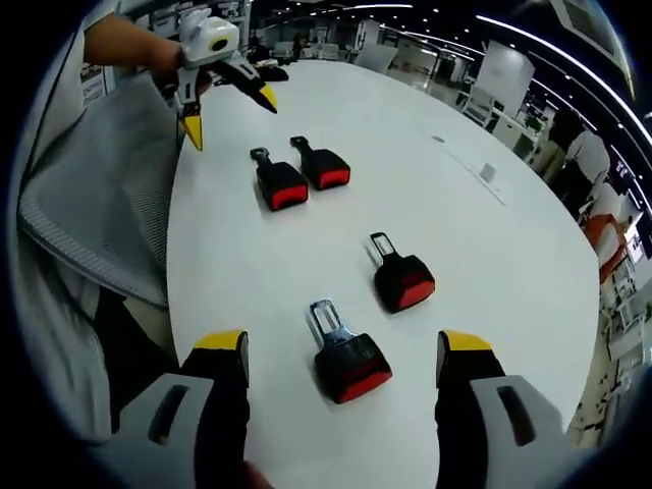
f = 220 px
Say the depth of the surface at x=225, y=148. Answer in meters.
0.340m

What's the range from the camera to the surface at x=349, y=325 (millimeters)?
188mm

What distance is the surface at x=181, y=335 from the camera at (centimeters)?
15.0cm

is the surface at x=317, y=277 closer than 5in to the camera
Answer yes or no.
no

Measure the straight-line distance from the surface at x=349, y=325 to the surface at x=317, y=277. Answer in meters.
0.057m

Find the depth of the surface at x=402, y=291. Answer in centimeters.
18.6cm

